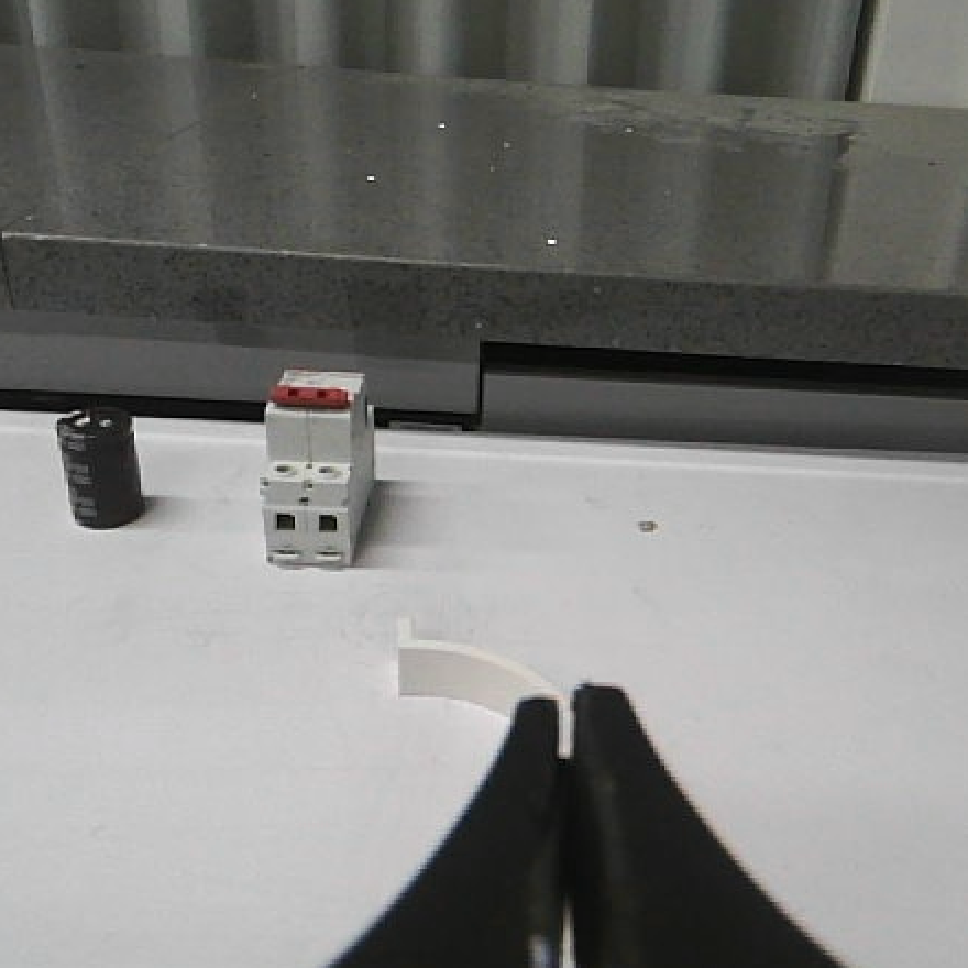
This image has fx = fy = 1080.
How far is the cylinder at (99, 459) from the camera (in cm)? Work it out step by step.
Real size: about 5.3 cm
Opposite edges: (91, 407), (110, 527)
Size in pixels = sqrt((110 - 91)^2 + (527 - 407)^2) = 121 px
Depth = focal length * real size / size in pixels = 1080 * 5.3 / 121 = 47.3 cm
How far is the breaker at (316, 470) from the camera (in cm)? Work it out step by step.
Real size: about 8.2 cm
Opposite edges: (312, 563), (322, 372)
Size in pixels = sqrt((322 - 312)^2 + (563 - 372)^2) = 191 px
Depth = focal length * real size / size in pixels = 1080 * 8.2 / 191 = 46.4 cm
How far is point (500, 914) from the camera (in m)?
0.073
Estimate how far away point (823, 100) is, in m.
1.148
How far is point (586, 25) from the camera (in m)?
1.085
